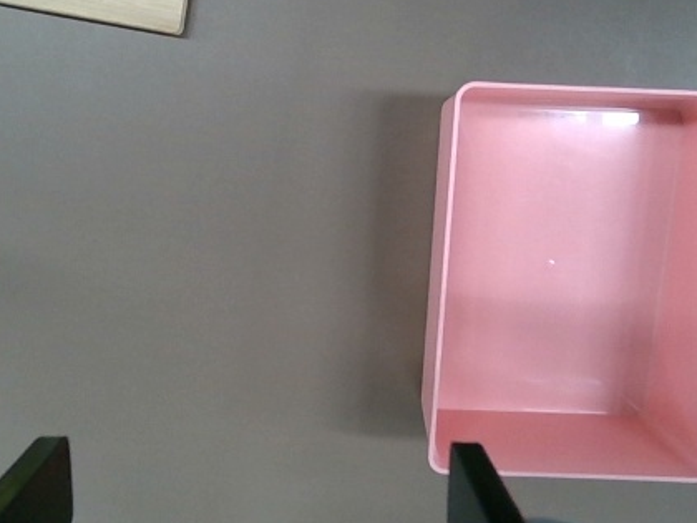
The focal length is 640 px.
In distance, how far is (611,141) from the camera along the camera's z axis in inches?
23.47

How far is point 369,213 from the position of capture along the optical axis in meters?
0.602

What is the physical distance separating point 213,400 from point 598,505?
40.3 centimetres

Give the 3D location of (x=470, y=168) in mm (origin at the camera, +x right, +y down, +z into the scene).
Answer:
(111, -86, 595)

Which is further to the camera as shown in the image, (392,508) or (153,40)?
(392,508)

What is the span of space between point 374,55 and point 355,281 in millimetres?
209

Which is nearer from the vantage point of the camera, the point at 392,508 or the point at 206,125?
the point at 206,125

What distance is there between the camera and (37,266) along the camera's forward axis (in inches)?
23.55

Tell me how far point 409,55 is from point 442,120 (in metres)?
0.065

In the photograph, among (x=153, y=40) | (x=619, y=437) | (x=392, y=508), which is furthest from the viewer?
(x=392, y=508)

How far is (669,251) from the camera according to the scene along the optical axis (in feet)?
2.027

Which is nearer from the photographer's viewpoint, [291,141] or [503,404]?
[291,141]

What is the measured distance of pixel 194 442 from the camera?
0.646m

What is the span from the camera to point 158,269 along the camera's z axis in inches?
23.79

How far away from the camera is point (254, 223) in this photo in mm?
599

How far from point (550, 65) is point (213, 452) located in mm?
491

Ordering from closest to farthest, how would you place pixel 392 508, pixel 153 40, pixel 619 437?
pixel 153 40 < pixel 619 437 < pixel 392 508

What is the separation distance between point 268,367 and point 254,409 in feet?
0.150

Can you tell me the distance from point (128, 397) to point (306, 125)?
319 mm

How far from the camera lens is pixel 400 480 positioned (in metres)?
0.664

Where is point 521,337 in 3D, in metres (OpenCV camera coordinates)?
(0.166, 0.073, 0.634)

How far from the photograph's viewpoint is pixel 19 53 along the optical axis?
553 millimetres

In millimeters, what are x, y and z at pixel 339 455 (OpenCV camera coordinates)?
(-10, 194, 656)
